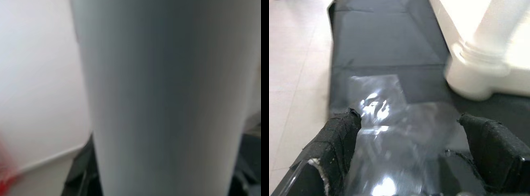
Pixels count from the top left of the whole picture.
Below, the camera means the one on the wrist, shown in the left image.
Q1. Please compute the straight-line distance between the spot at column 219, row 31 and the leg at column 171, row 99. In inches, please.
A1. 0.7 inches

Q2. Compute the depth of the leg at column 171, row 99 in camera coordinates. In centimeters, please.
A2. 4.6 centimeters

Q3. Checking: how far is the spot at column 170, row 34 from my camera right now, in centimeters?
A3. 4.0 centimeters

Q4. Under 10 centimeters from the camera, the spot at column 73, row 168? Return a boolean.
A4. True

